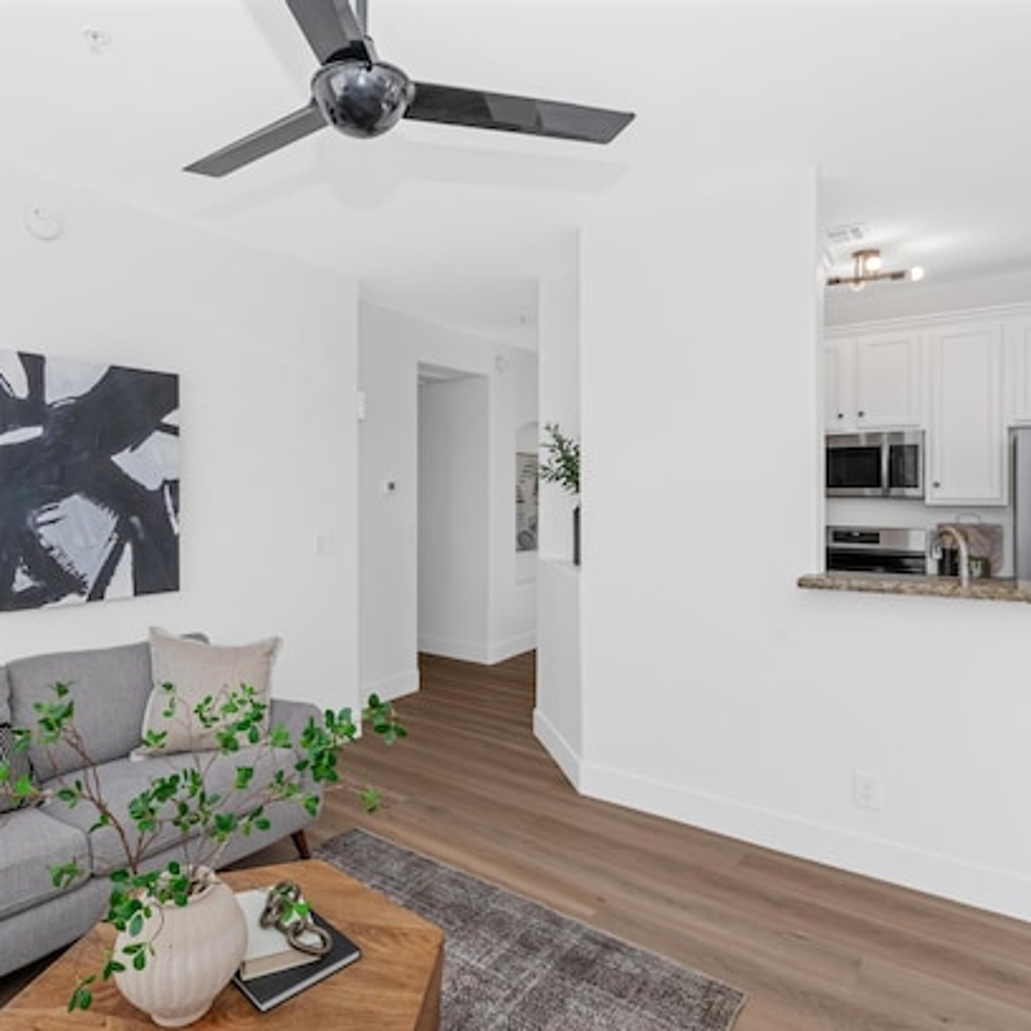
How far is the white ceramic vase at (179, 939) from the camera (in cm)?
124.4
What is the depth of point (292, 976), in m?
1.42
